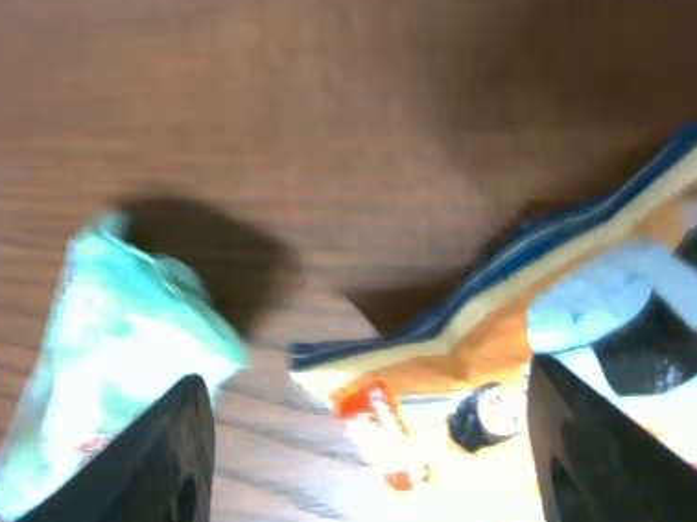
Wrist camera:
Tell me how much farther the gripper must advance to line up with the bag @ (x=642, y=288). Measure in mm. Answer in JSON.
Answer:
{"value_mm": 54}
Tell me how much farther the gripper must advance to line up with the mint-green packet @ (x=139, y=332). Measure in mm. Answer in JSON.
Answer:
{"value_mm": 67}
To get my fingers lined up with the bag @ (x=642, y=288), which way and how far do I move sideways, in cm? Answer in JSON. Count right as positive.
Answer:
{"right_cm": 7.2}
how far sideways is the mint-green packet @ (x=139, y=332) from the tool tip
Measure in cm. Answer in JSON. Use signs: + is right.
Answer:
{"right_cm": -6.1}
